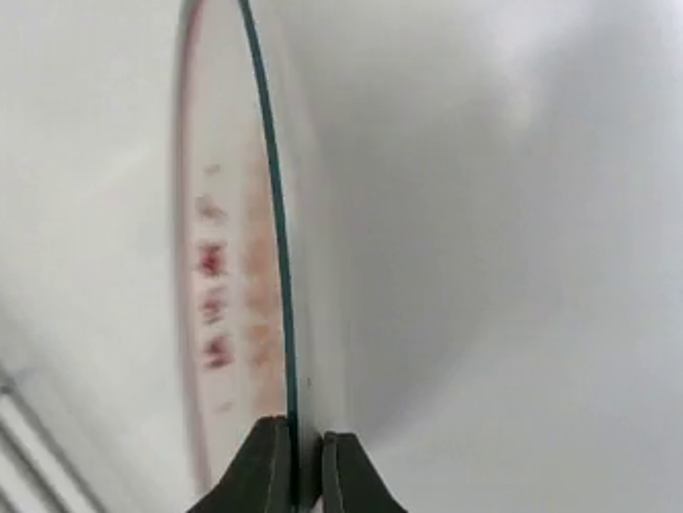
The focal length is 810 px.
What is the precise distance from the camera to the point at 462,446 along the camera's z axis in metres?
0.33

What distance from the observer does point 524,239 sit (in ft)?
0.99

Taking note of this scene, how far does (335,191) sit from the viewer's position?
1.045 ft

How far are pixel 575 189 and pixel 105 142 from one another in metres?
0.19

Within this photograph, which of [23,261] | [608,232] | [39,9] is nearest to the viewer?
[608,232]

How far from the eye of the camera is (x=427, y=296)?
317 mm

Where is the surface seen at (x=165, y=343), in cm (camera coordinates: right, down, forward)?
(-8.0, 3.9, 36.0)

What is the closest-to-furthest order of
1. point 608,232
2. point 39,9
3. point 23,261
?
point 608,232 < point 39,9 < point 23,261

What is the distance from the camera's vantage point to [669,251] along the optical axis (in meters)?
0.29

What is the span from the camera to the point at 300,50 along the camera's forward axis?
30.9 centimetres

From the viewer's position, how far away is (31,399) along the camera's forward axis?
0.39m

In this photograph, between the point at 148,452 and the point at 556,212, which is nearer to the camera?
the point at 556,212

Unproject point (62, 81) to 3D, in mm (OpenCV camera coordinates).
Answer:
(-118, -73, 343)

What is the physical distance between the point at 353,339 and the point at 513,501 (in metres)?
0.09

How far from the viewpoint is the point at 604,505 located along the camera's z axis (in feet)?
1.04

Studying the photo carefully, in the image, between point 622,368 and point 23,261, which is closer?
point 622,368

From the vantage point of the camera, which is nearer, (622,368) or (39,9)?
(622,368)

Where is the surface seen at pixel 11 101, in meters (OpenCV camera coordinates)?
(-0.144, -0.067, 0.353)

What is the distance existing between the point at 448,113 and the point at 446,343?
88 millimetres

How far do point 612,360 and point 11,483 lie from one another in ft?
1.00

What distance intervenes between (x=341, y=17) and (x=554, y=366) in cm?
15.2

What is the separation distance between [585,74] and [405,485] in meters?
0.18

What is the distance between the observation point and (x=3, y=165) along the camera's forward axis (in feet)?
1.19
